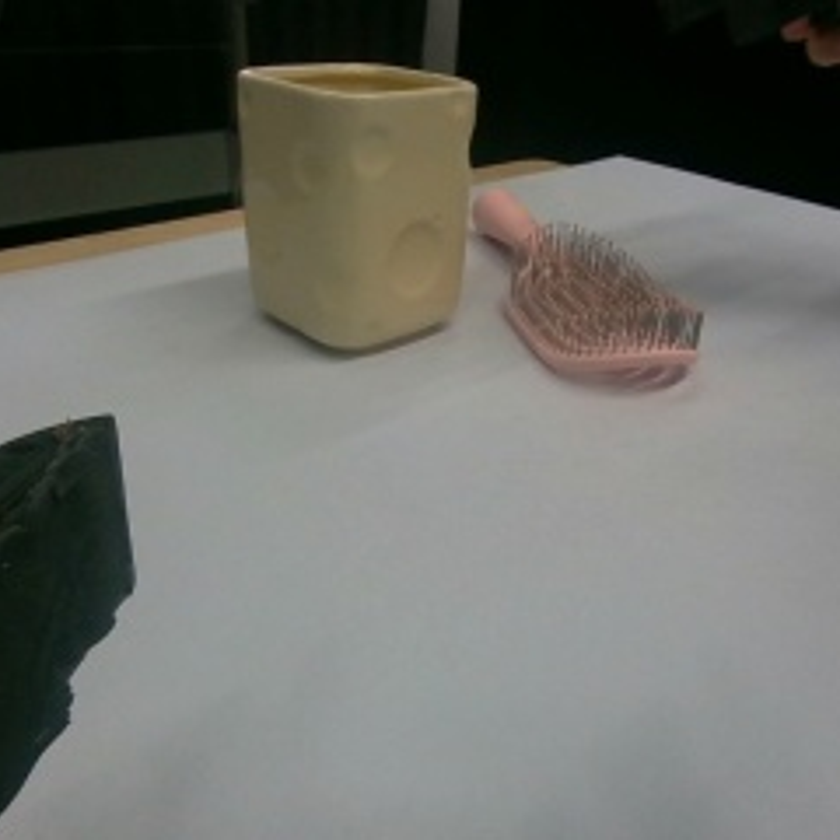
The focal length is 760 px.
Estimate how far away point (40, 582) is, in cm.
7.1
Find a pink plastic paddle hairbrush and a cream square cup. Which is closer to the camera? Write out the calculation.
Pink plastic paddle hairbrush: at (607, 327), depth ≈ 35.3 cm
Cream square cup: at (355, 131), depth ≈ 28.6 cm
Compare the depths: 28.6 < 35.3
Answer: cream square cup
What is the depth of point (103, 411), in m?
0.29
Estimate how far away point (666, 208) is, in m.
0.59
